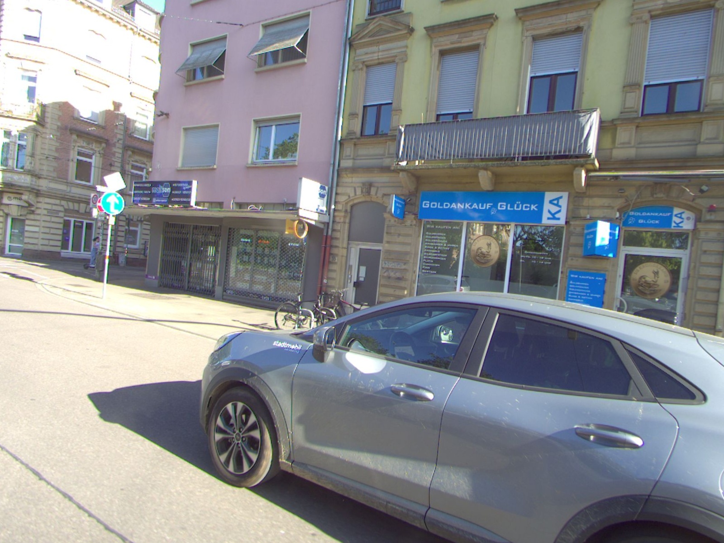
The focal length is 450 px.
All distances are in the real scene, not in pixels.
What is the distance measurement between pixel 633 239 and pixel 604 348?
496 inches

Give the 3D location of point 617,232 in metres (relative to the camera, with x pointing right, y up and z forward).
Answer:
(5.32, 0.78, 9.05)

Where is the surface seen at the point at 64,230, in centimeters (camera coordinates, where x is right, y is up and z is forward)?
(-1875, 247, 2943)

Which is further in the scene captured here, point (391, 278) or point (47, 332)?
point (391, 278)

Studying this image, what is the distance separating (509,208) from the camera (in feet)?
34.4

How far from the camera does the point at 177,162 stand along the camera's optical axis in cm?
1792

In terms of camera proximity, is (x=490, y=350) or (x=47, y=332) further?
(x=47, y=332)

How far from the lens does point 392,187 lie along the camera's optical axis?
12406 mm

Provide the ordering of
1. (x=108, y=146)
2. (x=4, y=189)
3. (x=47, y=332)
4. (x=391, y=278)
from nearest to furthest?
(x=47, y=332) < (x=391, y=278) < (x=4, y=189) < (x=108, y=146)

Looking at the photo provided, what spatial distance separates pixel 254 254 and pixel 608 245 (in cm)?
1071

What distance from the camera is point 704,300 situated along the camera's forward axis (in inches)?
327

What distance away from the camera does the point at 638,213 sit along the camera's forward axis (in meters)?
9.20

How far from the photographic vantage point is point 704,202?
8.37 metres

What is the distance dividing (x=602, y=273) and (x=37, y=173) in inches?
1228

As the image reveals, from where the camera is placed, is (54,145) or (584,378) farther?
(54,145)

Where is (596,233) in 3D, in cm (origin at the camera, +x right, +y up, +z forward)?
(481, 74, 893)

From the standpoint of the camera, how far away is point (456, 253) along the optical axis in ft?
44.0

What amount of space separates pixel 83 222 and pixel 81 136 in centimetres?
521

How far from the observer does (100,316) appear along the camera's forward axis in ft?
33.3

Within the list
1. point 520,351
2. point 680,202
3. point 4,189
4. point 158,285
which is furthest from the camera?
point 4,189

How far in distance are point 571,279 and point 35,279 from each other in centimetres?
1755

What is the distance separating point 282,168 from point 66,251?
21998mm

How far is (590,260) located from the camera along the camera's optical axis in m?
9.44
